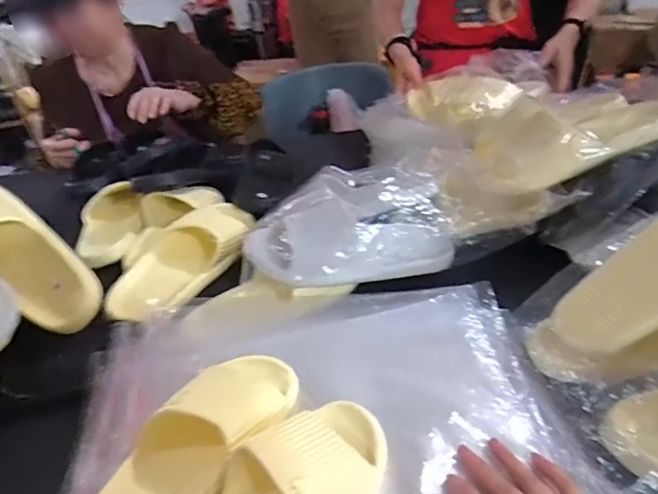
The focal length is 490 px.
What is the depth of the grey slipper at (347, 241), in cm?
61.8
